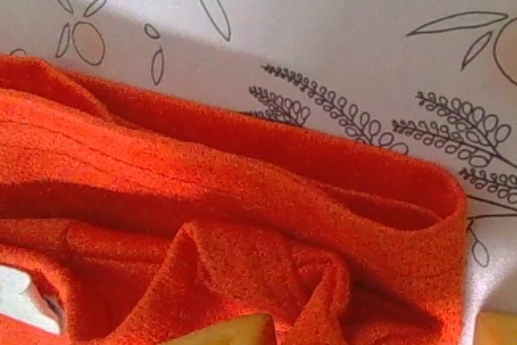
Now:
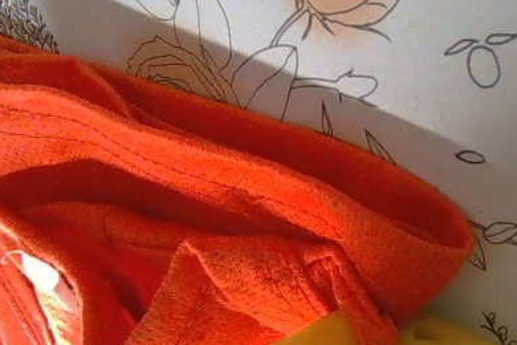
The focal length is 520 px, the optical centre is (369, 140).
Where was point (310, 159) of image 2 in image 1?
moved
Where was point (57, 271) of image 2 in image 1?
moved
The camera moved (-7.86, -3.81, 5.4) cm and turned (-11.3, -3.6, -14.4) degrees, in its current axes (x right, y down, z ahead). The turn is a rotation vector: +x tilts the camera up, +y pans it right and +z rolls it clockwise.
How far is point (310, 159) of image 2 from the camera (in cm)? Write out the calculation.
In image 1: it moved, so can't triangulate
Depth by eye ≈ 8.7 cm
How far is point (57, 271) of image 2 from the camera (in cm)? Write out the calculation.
In image 1: it moved, so can't triangulate
Depth by eye ≈ 10.5 cm
